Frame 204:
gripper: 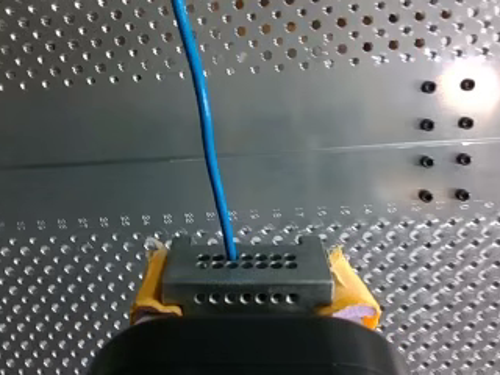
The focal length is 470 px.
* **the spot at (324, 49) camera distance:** 38.5 centimetres
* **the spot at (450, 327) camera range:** 43.8 centimetres
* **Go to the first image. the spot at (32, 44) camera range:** 39.7 centimetres
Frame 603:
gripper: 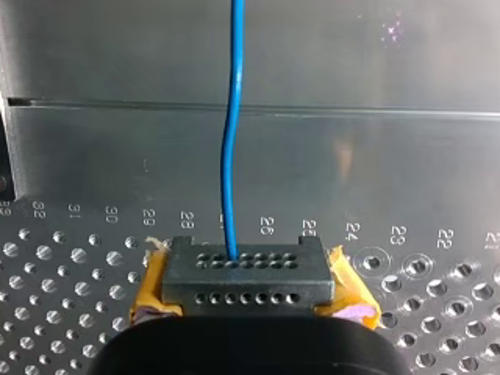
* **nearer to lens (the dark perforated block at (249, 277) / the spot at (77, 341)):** The dark perforated block at (249, 277)
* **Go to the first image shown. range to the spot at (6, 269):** 45.0 centimetres
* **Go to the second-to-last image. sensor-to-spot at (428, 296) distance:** 43.0 centimetres
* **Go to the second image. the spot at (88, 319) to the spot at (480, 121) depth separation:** 6.4 centimetres
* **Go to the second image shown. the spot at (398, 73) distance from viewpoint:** 19.6 centimetres
